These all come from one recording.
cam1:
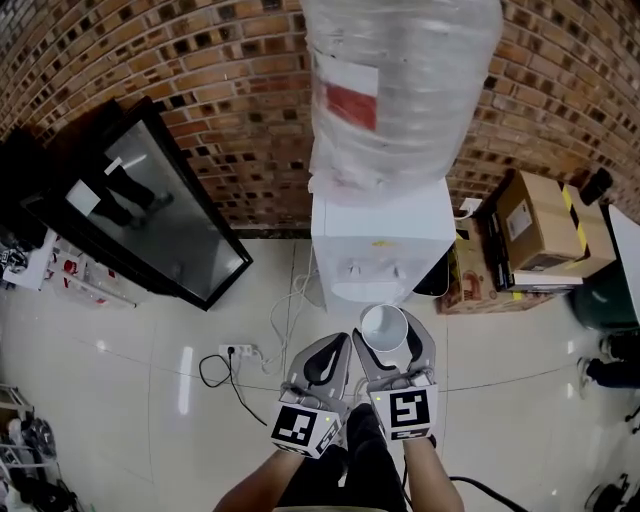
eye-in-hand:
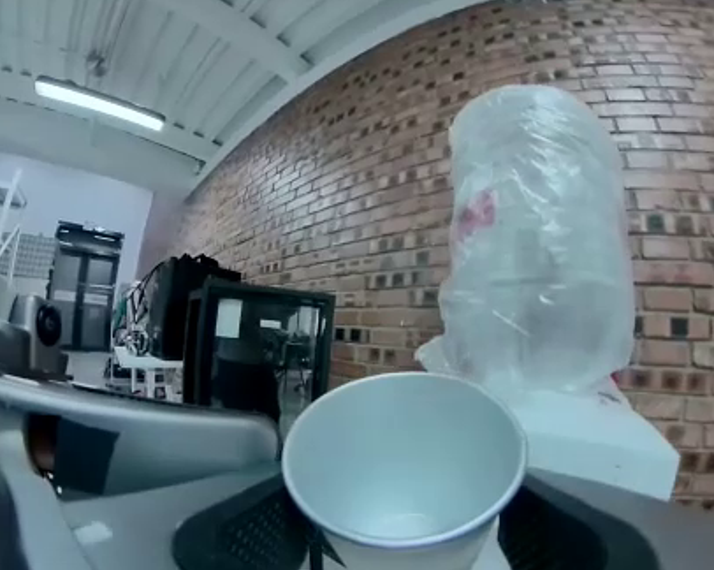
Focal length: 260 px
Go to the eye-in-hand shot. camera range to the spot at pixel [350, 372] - 83.7 centimeters
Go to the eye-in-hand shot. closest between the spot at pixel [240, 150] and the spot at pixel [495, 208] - The spot at pixel [495, 208]
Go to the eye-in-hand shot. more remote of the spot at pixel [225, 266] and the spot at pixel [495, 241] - The spot at pixel [225, 266]
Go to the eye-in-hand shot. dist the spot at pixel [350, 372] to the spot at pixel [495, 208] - 69.7 centimeters
